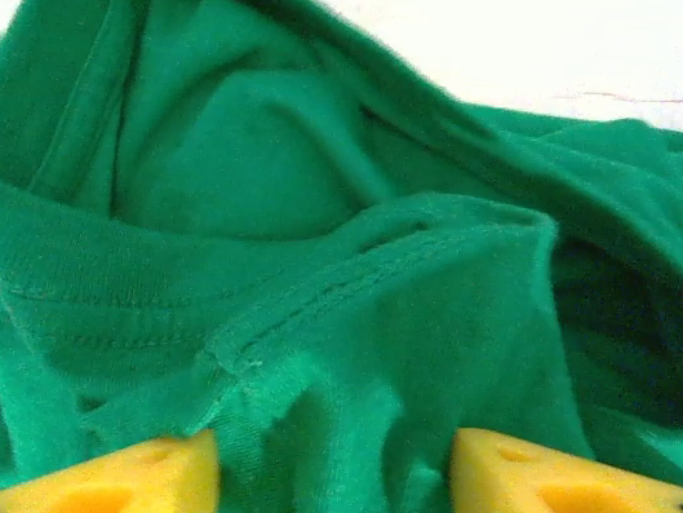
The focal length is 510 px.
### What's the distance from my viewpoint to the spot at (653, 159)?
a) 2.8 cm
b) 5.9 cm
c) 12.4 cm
c

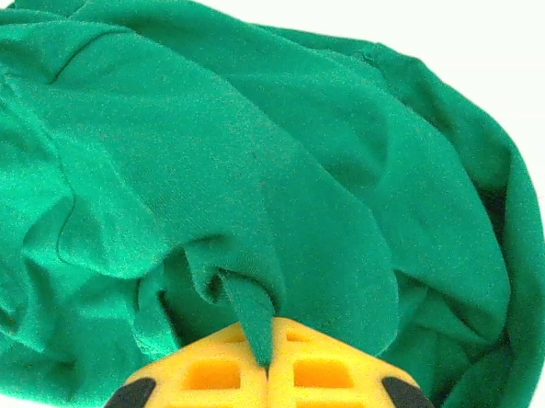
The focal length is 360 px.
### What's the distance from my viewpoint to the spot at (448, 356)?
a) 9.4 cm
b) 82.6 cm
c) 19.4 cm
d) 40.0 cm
c

